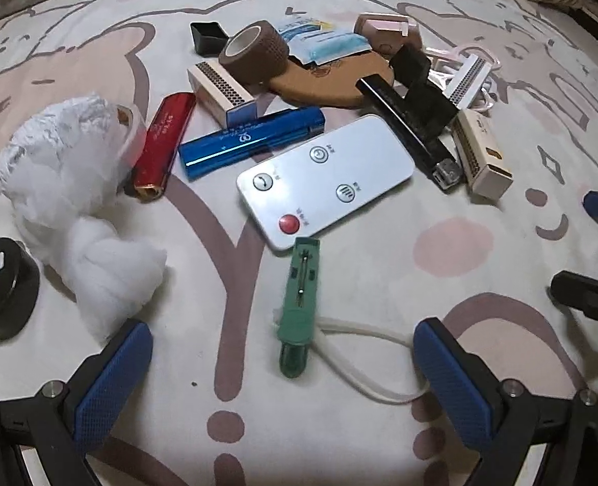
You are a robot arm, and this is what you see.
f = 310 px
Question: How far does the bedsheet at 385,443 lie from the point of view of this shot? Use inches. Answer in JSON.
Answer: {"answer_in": 3.7}

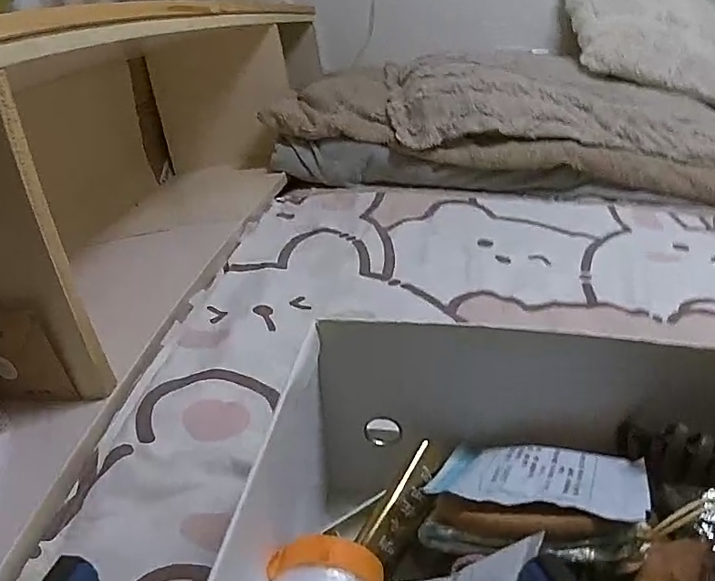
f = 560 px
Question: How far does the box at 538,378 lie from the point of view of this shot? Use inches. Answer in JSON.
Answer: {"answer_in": 10.5}

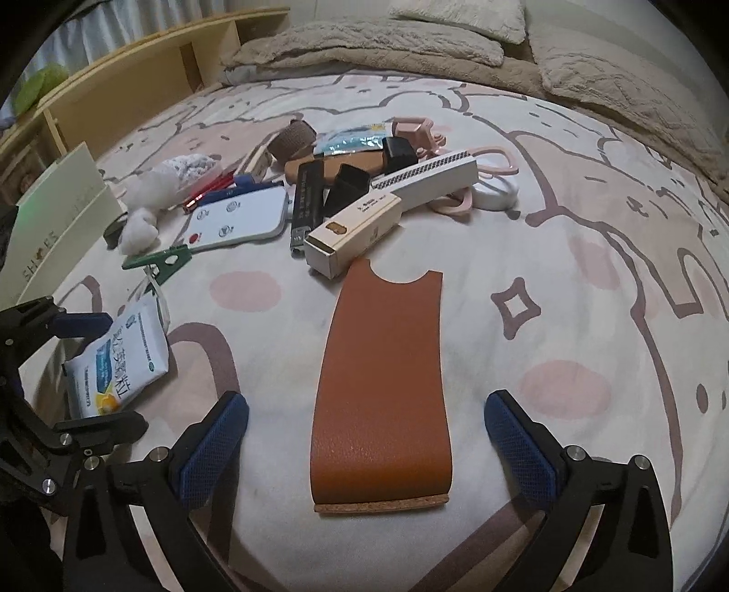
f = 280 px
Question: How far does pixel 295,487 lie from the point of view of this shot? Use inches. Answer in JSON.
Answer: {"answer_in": 3.4}

